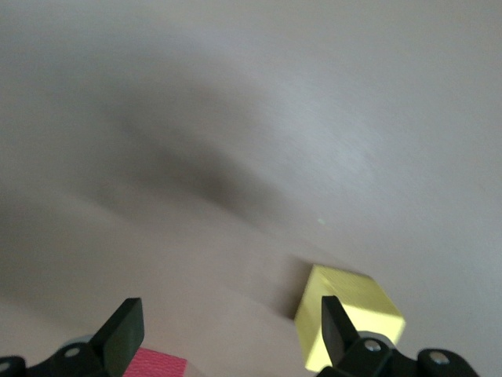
**how far in front of the tool tip is the yellow block at (x=372, y=312), along the approach
a) 1.2 inches
b) 2.1 inches**
b

**Calculate the gripper-frame translation, excluding approach, that aligns the gripper with the yellow block at (x=372, y=312).
a) 3.9 inches right, then 1.5 inches down
b) 3.9 inches left, then 1.5 inches up
c) 3.9 inches right, then 1.5 inches up
d) 3.9 inches left, then 1.5 inches down**
a

